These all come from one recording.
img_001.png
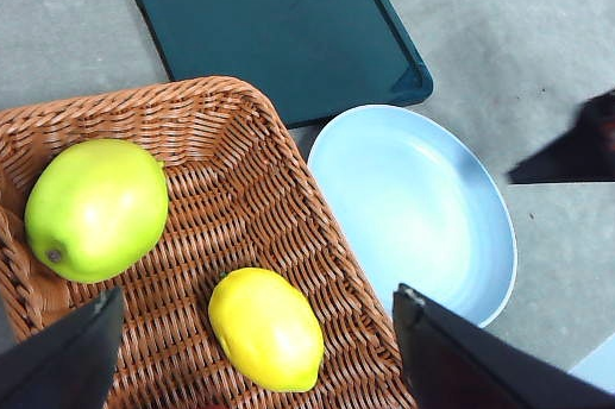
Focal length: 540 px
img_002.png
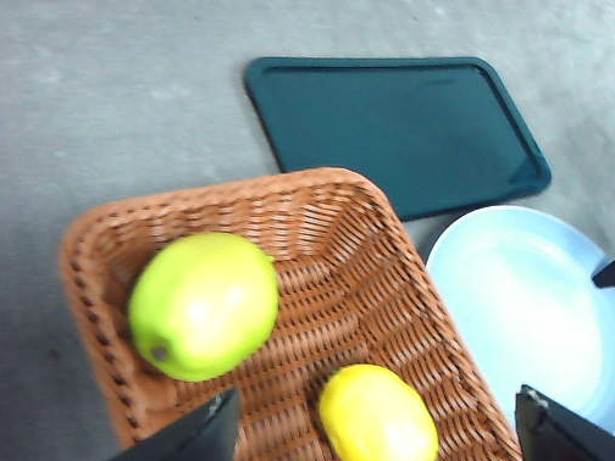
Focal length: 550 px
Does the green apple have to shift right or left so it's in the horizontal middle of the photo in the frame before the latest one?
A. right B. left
A.
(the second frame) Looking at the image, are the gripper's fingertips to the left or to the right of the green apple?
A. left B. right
B.
